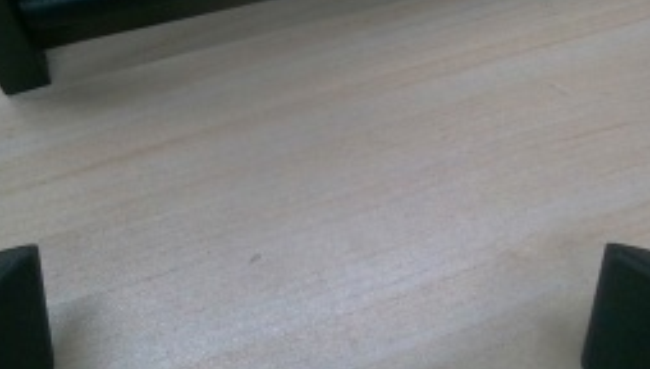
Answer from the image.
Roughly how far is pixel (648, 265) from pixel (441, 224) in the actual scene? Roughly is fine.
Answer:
4 cm
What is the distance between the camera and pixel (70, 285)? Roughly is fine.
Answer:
10 cm
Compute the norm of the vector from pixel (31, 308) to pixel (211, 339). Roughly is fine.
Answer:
3 cm
